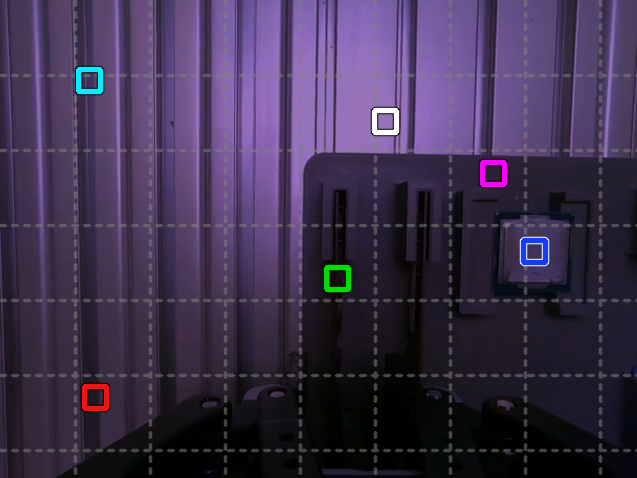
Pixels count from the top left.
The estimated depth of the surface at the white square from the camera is 190mm.
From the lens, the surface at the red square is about 198mm away.
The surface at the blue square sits 176mm from the camera.
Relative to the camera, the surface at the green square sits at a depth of 182mm.
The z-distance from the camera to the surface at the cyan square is 189mm.
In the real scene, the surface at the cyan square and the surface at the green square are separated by 154mm, point to point.
